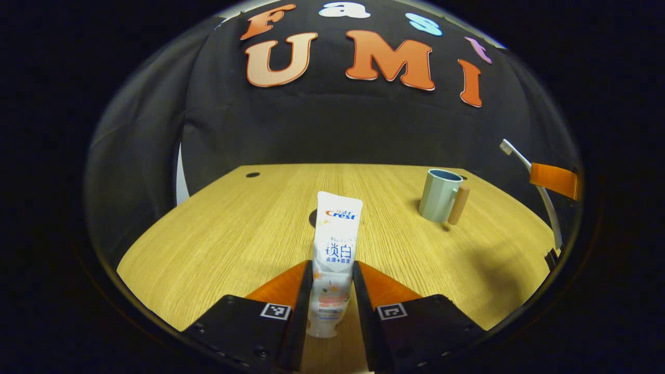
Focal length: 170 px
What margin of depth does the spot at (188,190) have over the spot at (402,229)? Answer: approx. 9.8 inches
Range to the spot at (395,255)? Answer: approx. 8.9 inches
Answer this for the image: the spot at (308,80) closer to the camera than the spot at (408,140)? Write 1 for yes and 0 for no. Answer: 1
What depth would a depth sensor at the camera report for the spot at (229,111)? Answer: approx. 20.7 inches
